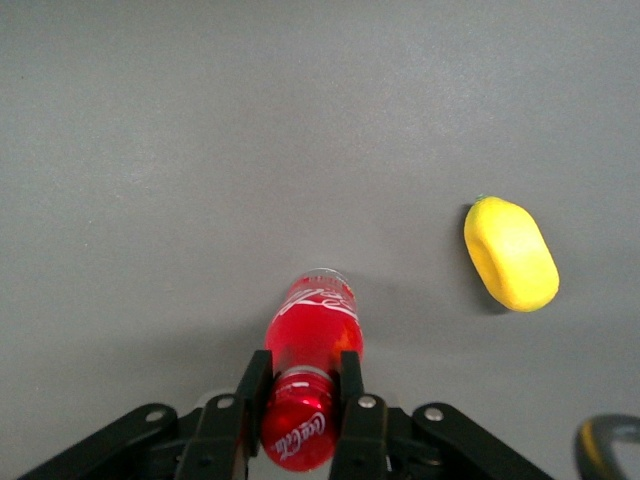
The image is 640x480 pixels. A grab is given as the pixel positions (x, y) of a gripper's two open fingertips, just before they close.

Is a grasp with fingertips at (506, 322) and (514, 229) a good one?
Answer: No

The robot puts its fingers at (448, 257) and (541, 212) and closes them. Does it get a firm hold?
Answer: Yes

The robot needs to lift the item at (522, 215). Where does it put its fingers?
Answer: [[474, 303], [536, 210]]

